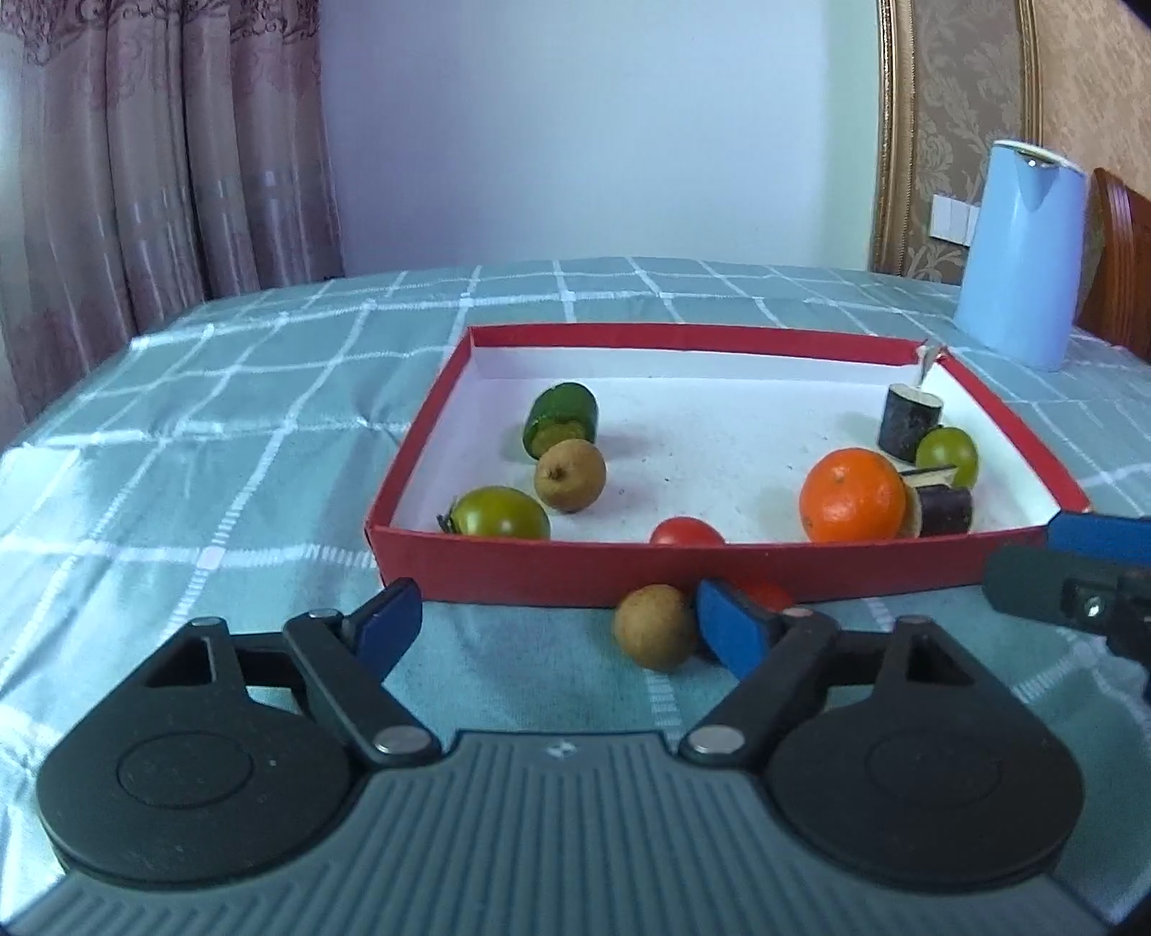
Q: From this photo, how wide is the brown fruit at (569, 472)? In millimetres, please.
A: Approximately 29mm.
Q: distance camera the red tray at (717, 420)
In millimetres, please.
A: Approximately 283mm.
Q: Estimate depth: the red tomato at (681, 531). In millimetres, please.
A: Approximately 176mm.
